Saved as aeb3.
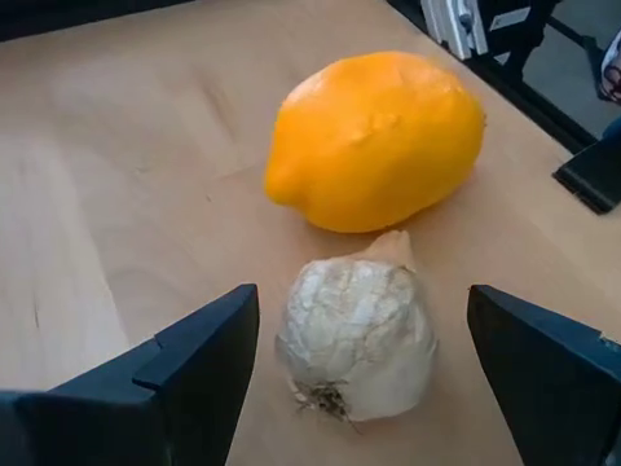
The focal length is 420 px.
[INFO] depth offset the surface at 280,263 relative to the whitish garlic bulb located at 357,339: 5.1 cm
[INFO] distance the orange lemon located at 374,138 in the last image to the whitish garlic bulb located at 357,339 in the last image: 5.6 cm
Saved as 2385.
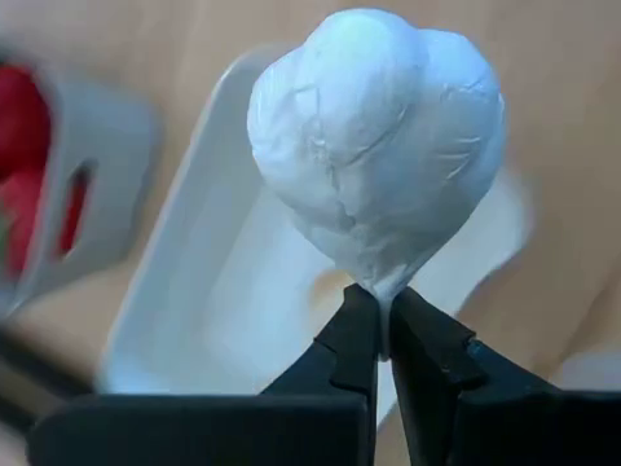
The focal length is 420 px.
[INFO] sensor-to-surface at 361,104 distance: 7.9 cm
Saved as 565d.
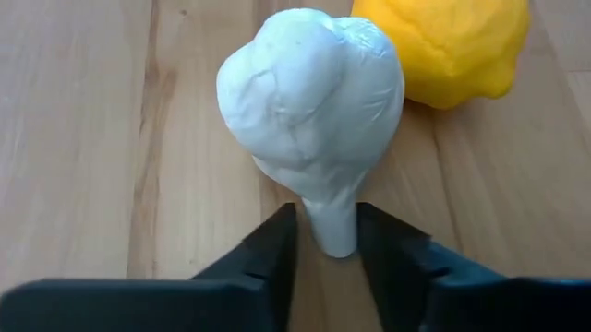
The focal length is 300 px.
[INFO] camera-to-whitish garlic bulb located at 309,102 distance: 6.8 cm
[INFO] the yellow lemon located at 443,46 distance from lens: 8.8 cm
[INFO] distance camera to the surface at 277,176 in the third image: 8.7 cm
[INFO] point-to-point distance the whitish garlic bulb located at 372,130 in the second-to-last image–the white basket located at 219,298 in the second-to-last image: 21.6 cm
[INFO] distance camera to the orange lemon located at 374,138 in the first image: 11.4 cm
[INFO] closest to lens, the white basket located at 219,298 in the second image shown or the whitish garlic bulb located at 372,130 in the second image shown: the whitish garlic bulb
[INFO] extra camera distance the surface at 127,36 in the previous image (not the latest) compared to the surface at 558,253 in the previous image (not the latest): 6.5 cm
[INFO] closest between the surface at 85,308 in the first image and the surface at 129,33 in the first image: the surface at 85,308 in the first image
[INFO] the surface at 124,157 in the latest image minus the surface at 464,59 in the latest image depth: 2.6 cm
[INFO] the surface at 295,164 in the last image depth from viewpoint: 7.9 cm
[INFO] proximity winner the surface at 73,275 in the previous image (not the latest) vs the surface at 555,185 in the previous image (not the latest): the surface at 555,185 in the previous image (not the latest)
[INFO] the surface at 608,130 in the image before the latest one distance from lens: 20.2 cm
